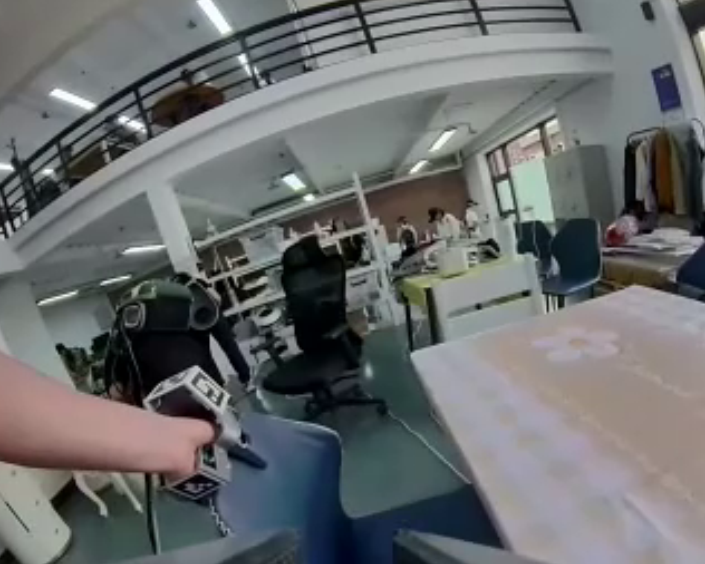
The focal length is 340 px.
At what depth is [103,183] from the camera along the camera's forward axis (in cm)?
333.5

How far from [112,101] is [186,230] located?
6.424 ft

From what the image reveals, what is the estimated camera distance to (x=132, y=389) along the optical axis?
1.37 m

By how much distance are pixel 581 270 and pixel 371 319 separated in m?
2.46

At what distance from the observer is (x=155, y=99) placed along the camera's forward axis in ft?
12.46

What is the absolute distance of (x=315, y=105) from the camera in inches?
135.58

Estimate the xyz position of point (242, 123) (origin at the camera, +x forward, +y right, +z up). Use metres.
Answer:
(3.412, -1.112, 1.664)

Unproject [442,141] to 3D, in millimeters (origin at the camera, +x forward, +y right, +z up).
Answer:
(5369, 1413, 2285)

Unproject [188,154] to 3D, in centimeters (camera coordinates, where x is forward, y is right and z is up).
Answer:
(342.9, -169.9, 140.0)

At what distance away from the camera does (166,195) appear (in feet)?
11.69

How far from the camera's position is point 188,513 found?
4.745 ft

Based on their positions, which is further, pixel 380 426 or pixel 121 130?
pixel 121 130

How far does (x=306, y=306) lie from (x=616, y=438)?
1.93 m

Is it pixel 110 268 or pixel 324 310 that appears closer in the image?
pixel 324 310

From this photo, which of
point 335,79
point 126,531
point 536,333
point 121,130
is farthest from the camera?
point 121,130

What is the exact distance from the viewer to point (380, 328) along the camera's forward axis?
12.896ft

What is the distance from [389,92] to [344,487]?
362.4 cm

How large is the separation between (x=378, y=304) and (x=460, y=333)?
9.704 ft

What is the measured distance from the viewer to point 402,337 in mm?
3327

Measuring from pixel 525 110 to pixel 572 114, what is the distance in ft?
3.54

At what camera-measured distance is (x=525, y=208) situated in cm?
572.3

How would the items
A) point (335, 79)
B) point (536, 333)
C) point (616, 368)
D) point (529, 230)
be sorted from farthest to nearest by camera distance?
point (335, 79) → point (529, 230) → point (536, 333) → point (616, 368)

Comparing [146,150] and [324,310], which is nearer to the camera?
[324,310]
